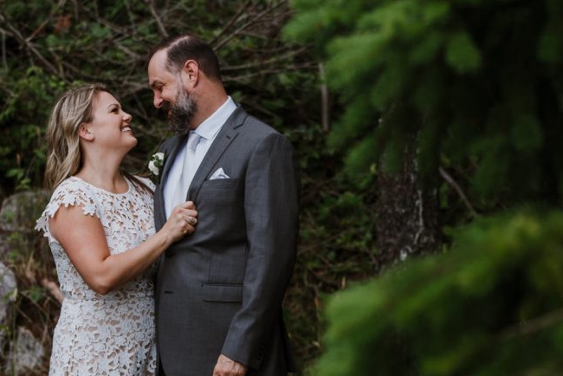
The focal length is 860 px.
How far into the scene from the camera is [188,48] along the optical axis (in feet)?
11.2

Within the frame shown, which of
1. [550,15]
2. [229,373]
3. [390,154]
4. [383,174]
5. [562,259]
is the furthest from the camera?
[383,174]

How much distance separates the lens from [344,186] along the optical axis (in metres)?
6.31

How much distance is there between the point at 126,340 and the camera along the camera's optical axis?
132 inches

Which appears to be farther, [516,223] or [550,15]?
[550,15]

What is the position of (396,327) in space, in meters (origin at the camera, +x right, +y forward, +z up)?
(0.20, 1.48, -0.24)

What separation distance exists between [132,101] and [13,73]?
2.84 ft

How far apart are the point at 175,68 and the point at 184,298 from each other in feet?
2.99

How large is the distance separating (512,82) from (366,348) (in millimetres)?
639

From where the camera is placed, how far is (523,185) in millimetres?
1885

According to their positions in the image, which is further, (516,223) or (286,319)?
(286,319)

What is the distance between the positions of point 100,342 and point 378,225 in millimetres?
1970

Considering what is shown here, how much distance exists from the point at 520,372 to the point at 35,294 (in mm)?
4369

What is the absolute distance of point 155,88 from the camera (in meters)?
3.50

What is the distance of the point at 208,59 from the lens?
11.4ft

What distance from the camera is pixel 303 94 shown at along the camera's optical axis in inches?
252

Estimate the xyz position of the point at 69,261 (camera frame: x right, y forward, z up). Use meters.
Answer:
(-0.84, 3.39, -0.29)

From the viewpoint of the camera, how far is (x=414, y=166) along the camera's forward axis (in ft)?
14.1

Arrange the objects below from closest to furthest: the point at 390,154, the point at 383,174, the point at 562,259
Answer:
1. the point at 562,259
2. the point at 390,154
3. the point at 383,174

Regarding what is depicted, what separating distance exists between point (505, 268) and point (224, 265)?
2.00 metres

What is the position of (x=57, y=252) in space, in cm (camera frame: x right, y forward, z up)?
(-89, 343, -26)

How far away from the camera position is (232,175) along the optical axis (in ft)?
10.5

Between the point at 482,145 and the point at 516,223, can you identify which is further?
the point at 482,145
